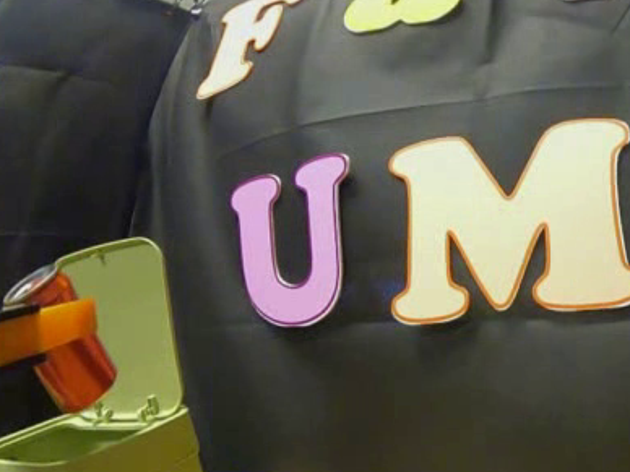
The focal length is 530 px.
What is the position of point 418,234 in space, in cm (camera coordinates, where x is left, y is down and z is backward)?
(-15.5, -0.1, -76.8)

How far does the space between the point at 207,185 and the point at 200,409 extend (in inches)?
19.77

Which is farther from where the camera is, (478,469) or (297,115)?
(297,115)

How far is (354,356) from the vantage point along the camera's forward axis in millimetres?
807

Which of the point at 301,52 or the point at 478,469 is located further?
the point at 301,52

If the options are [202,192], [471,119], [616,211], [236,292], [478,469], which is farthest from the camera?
[202,192]

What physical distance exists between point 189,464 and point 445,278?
17.98 inches

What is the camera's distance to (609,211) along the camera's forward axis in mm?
600

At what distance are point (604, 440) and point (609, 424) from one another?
0.028m

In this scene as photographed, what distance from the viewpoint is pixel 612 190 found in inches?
23.77

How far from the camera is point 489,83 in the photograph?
2.498 ft

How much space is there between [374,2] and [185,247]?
2.097ft

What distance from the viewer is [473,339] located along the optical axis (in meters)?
0.687

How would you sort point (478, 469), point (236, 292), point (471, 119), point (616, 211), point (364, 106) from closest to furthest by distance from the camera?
point (616, 211) → point (478, 469) → point (471, 119) → point (364, 106) → point (236, 292)

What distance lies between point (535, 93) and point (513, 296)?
352 mm

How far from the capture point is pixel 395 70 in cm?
85.4

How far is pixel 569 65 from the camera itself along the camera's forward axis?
691 mm

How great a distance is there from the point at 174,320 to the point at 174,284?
8.2cm

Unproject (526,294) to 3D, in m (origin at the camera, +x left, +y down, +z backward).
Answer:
(-0.286, 0.089, -0.649)

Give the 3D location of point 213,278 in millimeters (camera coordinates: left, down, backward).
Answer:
(208, 79, -1029)

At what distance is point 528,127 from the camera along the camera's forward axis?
0.703m

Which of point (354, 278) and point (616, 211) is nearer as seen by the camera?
point (616, 211)

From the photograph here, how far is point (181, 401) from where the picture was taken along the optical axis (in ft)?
1.649
